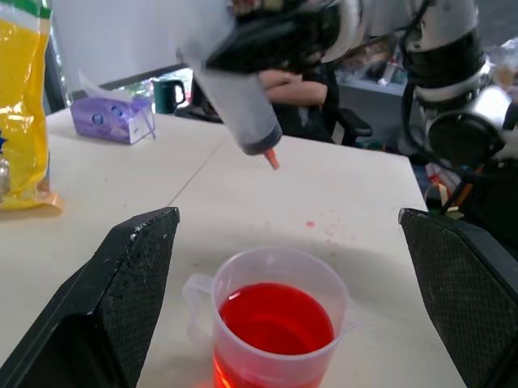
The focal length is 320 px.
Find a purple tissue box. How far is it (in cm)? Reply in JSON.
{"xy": [99, 117], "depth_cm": 59.0}
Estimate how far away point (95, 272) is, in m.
0.063
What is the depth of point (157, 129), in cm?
67.6
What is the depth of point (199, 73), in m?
0.219
